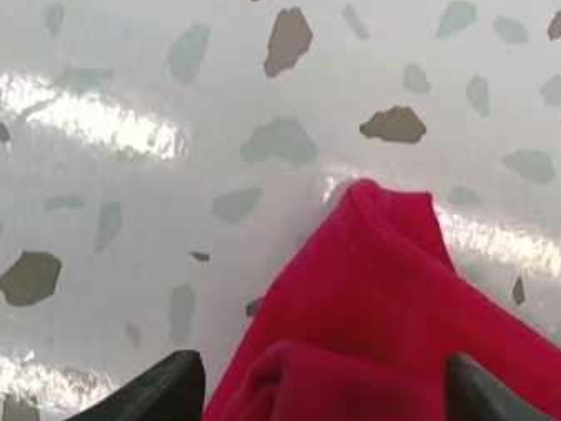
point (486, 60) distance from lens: 19.5 centimetres
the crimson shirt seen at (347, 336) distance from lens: 16.9 centimetres
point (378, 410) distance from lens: 15.7 centimetres
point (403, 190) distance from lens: 19.6 centimetres
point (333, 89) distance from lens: 19.5 centimetres
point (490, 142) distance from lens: 19.5 centimetres
